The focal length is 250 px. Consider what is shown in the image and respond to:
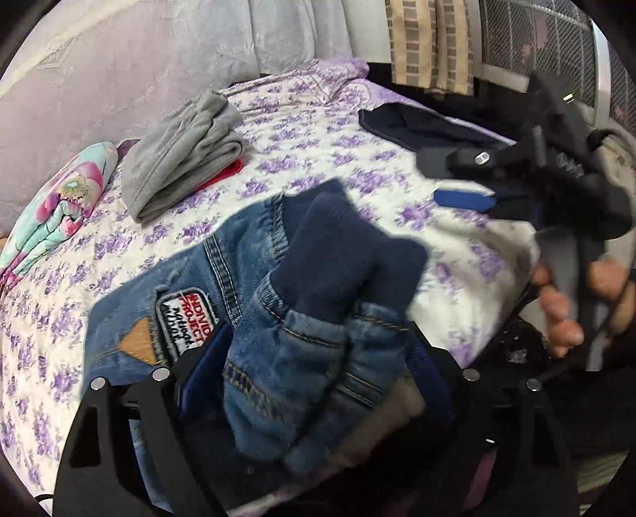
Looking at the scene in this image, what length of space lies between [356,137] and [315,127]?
0.132 m

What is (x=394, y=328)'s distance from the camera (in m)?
0.089

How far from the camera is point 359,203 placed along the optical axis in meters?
0.292

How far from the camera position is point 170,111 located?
61.0 cm

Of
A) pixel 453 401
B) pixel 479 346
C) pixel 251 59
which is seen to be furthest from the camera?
pixel 251 59

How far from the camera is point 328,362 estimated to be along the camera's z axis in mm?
84

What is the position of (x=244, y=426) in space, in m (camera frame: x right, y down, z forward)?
(-0.029, 0.066, 0.080)

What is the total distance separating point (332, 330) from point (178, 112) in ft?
1.516

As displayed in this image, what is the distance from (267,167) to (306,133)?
0.181 metres

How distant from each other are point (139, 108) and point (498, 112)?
1.243 metres

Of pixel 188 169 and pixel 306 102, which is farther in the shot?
pixel 306 102

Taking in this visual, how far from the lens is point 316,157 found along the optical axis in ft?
1.321

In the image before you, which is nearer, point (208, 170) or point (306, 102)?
point (208, 170)

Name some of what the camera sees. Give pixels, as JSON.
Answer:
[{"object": "floral pillow", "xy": [59, 206]}]

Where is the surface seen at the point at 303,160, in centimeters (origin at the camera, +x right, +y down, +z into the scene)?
(-2.1, -17.5, 39.5)

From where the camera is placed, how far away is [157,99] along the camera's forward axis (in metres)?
0.556

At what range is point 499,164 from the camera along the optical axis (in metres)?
0.091

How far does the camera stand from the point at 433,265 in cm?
21.4
